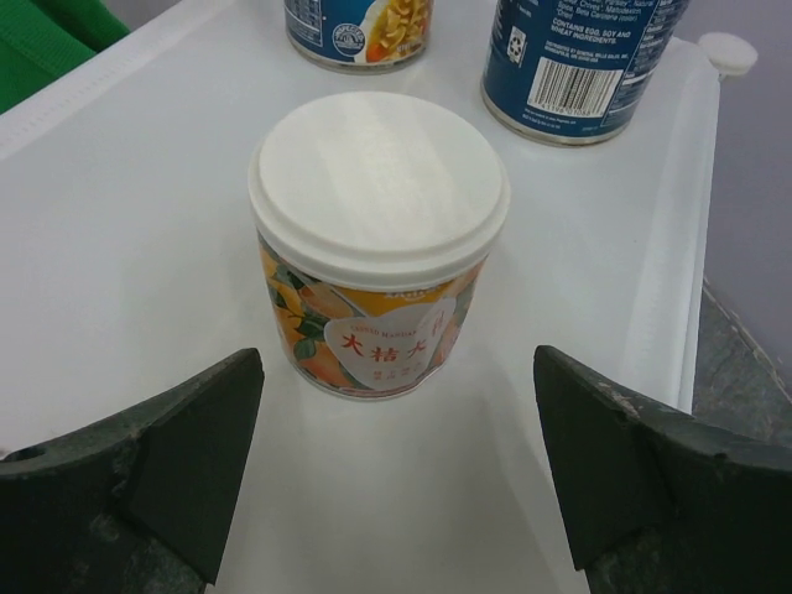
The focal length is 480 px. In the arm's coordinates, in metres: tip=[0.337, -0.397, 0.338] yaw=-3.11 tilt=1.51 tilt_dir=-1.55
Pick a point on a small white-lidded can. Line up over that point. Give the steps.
Small white-lidded can: pixel (380, 194)
Where the gripper would land: (395, 358)
Offset right in the picture ≈ -0.009 m
Offset up in the picture ≈ 0.013 m
Picture right, in the arm's axes = (cos(yaw), sin(yaw)) = (cos(-3.11), sin(-3.11)) = (-1.000, -0.032)
Picture up, in the arm's axes = (-sin(yaw), cos(yaw)) = (0.032, -1.000)
Move = offset right × picture right + offset up × picture up = -0.009 × (-1.000, -0.032) + 0.013 × (0.032, -1.000) = (0.009, -0.013) m
Target = tip + move = (0.337, -0.397) + (0.009, -0.013) = (0.346, -0.410) m
Distance to move = √(0.009² + (-0.013)²) = 0.016 m
Lined up before moving (within 0.02 m)? 0.016 < 0.02, so yes
